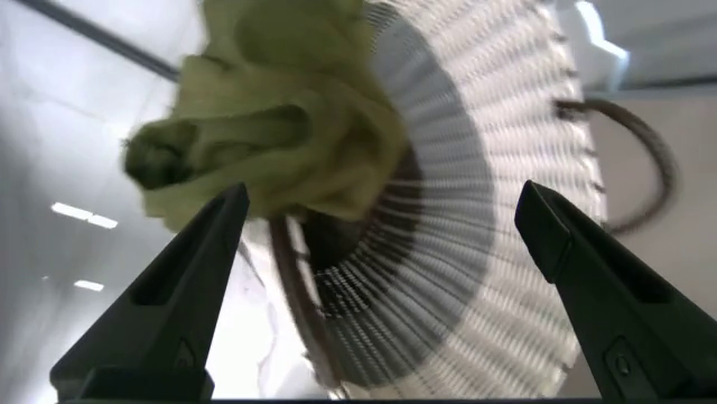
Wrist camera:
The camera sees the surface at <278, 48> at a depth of 179 millimeters.
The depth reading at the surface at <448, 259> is 553 millimeters.
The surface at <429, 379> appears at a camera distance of 468 millimeters.
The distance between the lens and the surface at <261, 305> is 680 millimeters.
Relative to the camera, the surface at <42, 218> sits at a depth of 510 millimeters.
